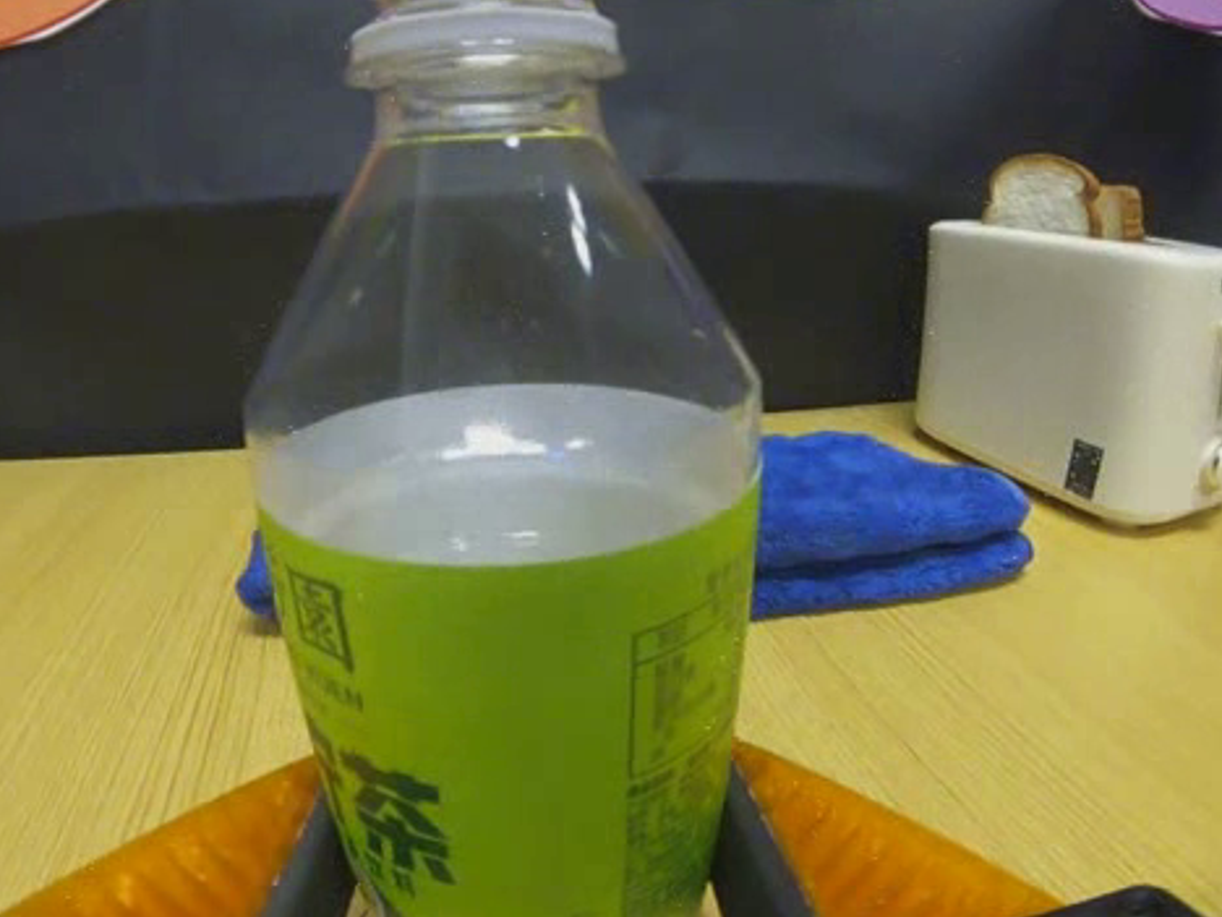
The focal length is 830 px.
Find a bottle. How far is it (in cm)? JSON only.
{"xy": [505, 440], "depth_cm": 7.8}
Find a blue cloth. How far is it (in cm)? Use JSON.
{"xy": [889, 526], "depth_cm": 29.5}
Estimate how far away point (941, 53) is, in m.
0.454
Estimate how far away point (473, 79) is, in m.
0.084
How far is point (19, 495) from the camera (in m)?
0.426
